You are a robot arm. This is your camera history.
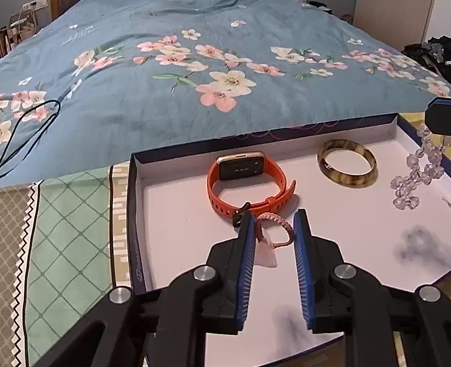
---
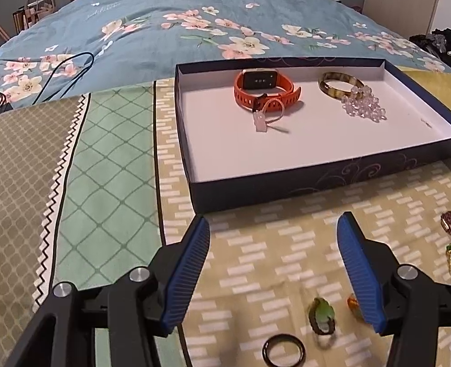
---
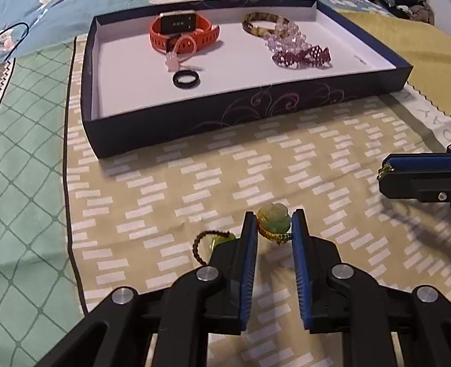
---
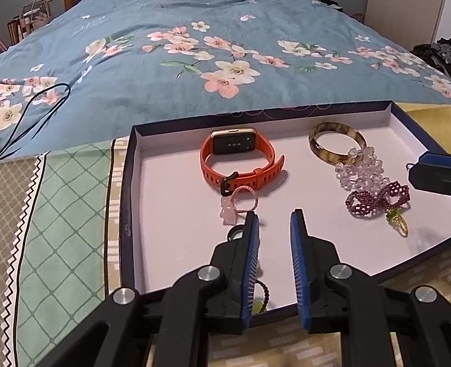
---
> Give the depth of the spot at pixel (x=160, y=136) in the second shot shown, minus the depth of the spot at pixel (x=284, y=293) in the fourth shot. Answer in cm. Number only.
8.3
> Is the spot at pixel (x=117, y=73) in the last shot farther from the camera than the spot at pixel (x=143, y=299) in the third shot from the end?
Yes
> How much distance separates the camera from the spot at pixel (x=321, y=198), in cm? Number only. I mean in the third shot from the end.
20.3
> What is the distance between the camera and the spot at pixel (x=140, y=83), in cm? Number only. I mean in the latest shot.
46.7
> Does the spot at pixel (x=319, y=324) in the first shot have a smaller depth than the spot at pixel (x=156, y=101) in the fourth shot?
Yes
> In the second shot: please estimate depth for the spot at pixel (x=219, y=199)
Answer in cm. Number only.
18.7
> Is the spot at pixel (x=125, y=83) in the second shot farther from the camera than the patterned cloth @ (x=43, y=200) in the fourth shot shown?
Yes
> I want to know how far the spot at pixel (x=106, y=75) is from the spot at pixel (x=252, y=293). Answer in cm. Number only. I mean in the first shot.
51.3
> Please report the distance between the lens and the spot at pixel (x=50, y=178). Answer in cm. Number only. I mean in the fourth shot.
24.5
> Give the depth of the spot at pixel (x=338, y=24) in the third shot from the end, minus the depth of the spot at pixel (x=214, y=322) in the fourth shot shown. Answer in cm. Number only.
80.3
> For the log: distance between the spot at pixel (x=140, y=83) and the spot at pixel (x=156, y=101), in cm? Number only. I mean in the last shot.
5.8
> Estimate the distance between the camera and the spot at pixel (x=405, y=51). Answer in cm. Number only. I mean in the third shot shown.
29.9
